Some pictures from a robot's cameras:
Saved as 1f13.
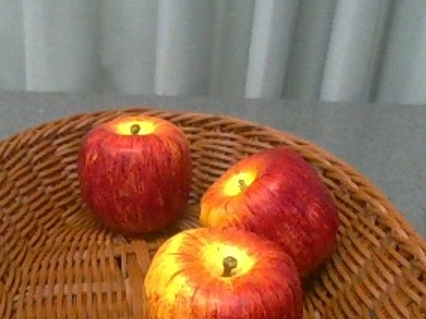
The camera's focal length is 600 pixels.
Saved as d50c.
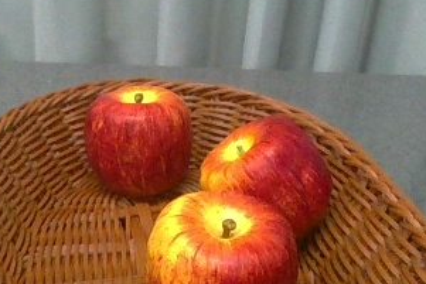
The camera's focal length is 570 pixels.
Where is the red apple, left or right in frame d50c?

Left

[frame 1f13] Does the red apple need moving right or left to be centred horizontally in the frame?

Right

